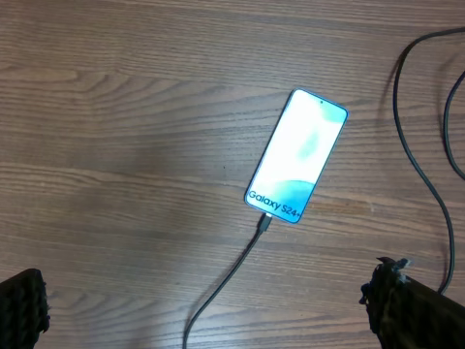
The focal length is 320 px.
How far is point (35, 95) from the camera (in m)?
0.395
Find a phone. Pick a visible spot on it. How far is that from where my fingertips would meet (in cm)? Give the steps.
Where the fingertips would meet: at (195, 286), depth ≈ 9.5 cm
Phone: at (312, 119), depth ≈ 38.9 cm
Forward = object depth - fingertip depth = 38.9 - 9.5 = 29.4 cm
Right of the fingertips ≈ 14.2 cm
Down from the fingertips ≈ -10.2 cm
Distance = √(forward² + right² + down²) = √(29.4² + 14.2² + (-10.2)²) = 34.2 cm
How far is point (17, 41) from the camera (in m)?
0.392
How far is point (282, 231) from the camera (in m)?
0.406
